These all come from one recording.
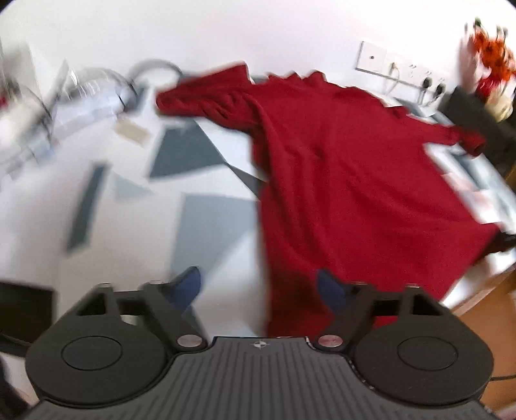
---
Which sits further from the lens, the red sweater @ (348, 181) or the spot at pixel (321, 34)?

the spot at pixel (321, 34)

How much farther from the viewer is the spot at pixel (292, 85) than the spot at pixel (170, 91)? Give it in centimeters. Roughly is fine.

approx. 9 cm

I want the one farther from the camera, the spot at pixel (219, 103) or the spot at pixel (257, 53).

the spot at pixel (257, 53)

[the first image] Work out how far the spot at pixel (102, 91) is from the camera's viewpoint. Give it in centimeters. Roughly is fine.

approx. 43 cm

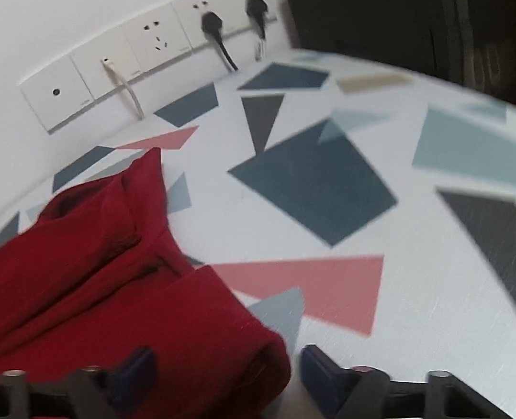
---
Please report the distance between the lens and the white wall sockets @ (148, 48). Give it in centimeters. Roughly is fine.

approx. 50 cm

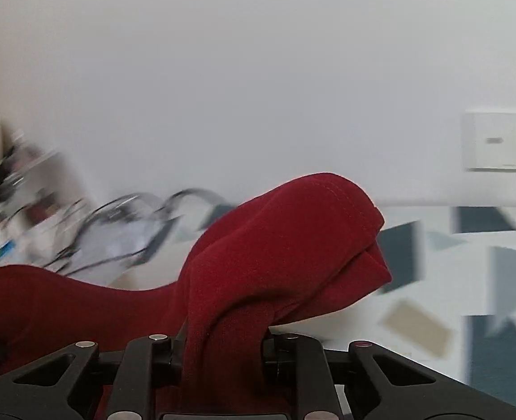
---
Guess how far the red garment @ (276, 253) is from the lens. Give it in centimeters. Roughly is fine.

approx. 11 cm

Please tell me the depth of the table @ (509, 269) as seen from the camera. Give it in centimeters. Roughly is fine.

approx. 35 cm

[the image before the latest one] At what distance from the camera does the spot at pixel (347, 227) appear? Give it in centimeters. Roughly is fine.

approx. 23 cm

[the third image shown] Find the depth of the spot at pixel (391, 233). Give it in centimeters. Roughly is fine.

approx. 49 cm

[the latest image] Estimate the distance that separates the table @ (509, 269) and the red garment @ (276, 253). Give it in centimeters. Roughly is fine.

approx. 41 cm

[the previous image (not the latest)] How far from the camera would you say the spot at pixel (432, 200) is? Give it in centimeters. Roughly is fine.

approx. 23 cm

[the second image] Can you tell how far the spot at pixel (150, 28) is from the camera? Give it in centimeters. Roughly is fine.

approx. 49 cm

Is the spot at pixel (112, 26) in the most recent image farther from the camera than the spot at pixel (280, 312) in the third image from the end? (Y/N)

Y

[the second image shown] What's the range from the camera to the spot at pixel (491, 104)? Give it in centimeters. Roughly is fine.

approx. 30 cm

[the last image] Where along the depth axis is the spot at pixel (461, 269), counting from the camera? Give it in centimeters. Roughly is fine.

approx. 38 cm

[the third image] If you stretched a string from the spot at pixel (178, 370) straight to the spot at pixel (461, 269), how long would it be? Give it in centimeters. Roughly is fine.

approx. 42 cm

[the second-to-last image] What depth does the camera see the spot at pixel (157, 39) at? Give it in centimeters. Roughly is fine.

approx. 50 cm

